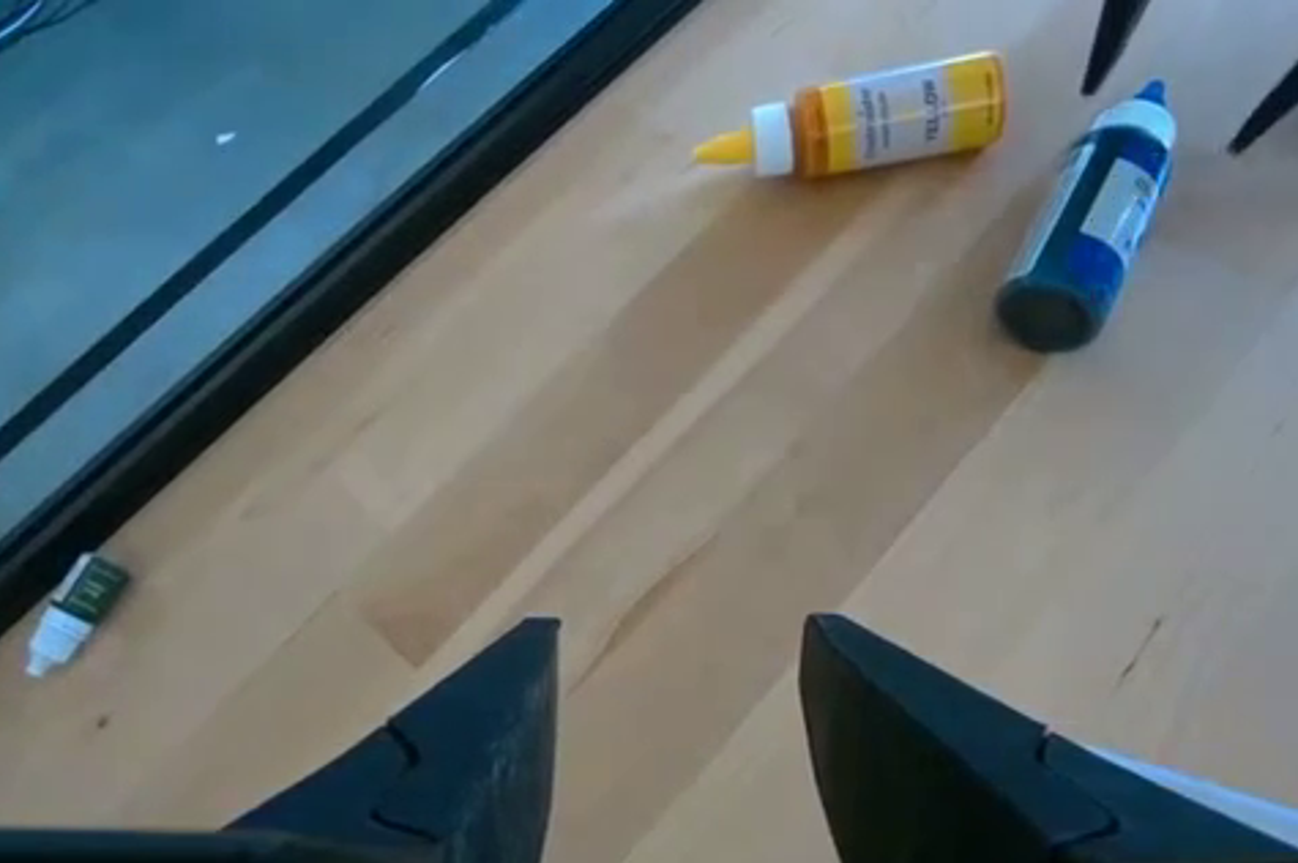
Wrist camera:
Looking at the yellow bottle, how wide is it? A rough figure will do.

For the yellow bottle, the width is 33 mm.

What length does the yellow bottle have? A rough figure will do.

The longest measurement of the yellow bottle is around 119 mm.

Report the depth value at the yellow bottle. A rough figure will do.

By my estimate, the yellow bottle is 340 mm from the camera.

